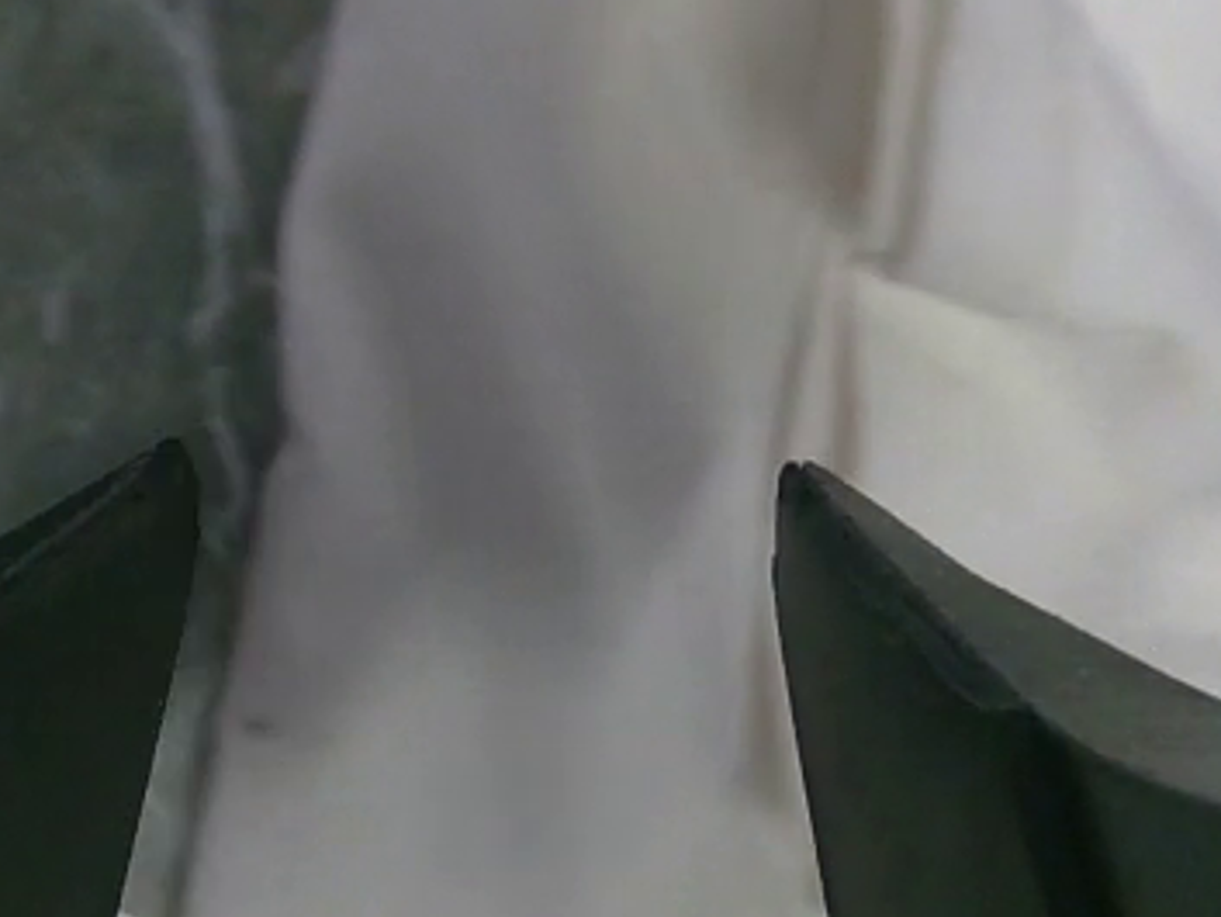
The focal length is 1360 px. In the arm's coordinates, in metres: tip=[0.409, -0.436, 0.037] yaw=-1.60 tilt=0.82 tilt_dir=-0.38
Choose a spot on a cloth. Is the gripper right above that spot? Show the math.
Cloth: pixel (990, 5)
Spot straight below the gripper: (446, 461)
Gap right in the picture ≈ 0.074 m
Gap up in the picture ≈ 0.056 m
Picture right, in the arm's axes = (cos(yaw), sin(yaw)) = (cos(-1.60), sin(-1.60)) = (-0.029, -1.000)
Picture up, in the arm's axes = (-sin(yaw), cos(yaw)) = (1.000, -0.029)
Move = gap right × picture right + gap up × picture up = 0.074 × (-0.029, -1.000) + 0.056 × (1.000, -0.029) = (0.054, -0.076) m
Target = tip + move = (0.409, -0.436) + (0.054, -0.076) = (0.463, -0.512) m
Length of the move = √(0.054² + (-0.076)²) = 0.093 m
Lined up (within 0.02 m)? 0.093 ≥ 0.02, so no
